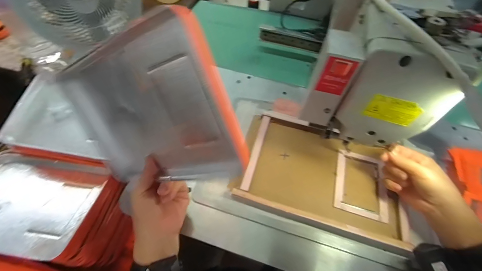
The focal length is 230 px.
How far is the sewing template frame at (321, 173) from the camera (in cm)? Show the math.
Opposite edges: (230, 184), (411, 249)
Actual span ≈ 35.9 cm
Span in pixels = sqrt((411 - 230)^2 + (249 - 184)^2) = 192 px
Depth = focal length * actual span / span in pixels = 230 * 35.9 / 192 = 43.0 cm
